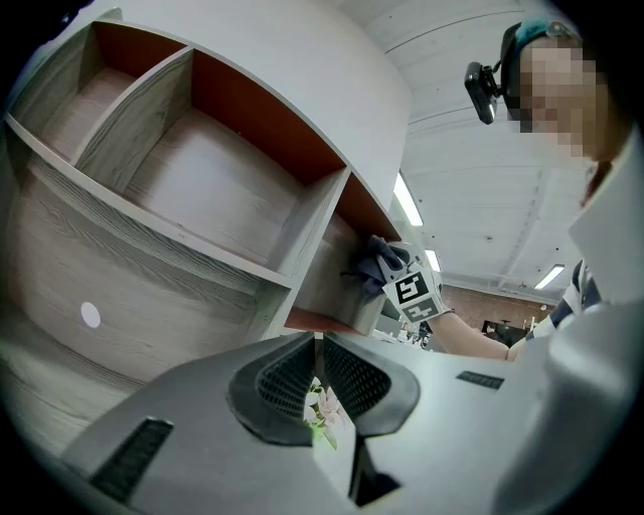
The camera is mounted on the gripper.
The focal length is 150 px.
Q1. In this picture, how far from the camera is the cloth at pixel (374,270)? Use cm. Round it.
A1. 34cm

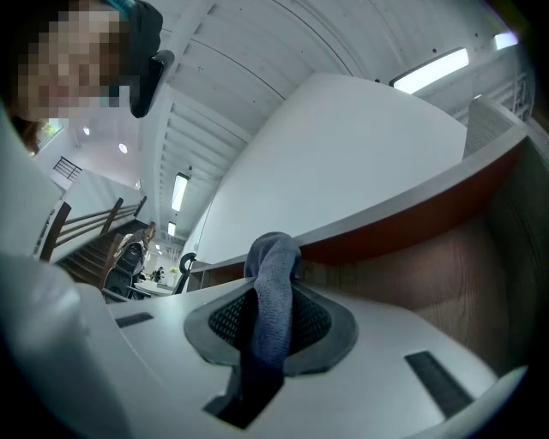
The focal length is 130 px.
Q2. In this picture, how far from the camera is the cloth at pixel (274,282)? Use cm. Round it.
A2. 9cm

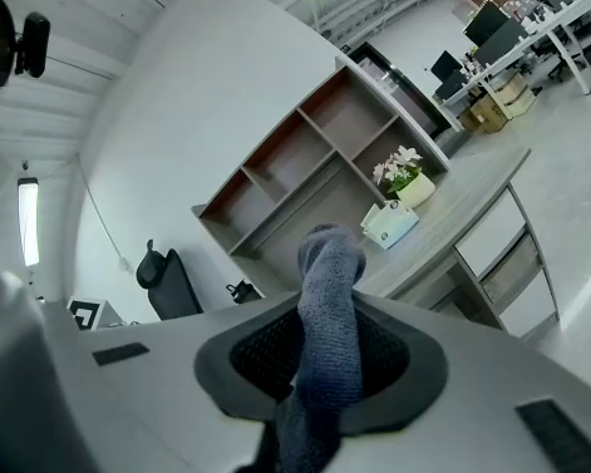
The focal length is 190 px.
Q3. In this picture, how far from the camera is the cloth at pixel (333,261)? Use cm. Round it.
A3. 10cm

